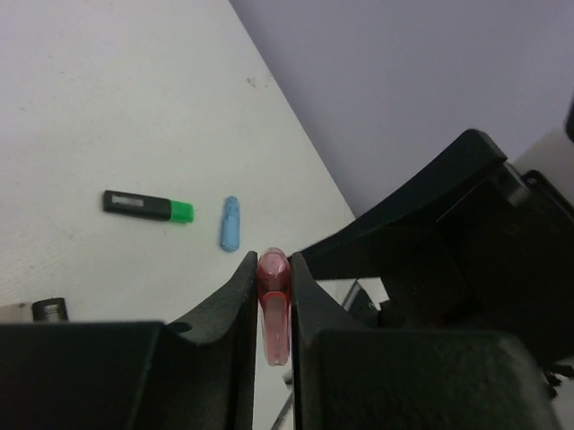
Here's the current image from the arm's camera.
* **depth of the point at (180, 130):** 19.5 in
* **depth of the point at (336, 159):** 32.3 in
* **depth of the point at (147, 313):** 14.2 in
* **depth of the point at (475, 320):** 5.8 in
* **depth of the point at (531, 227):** 5.6 in
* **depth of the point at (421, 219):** 6.7 in
